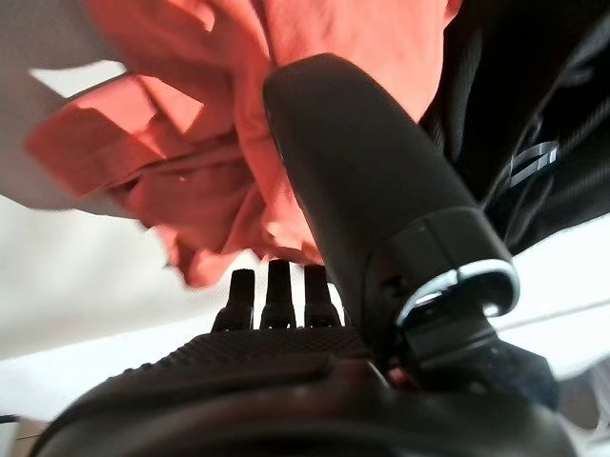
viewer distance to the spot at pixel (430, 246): 51 mm
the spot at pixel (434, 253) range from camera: 51 mm
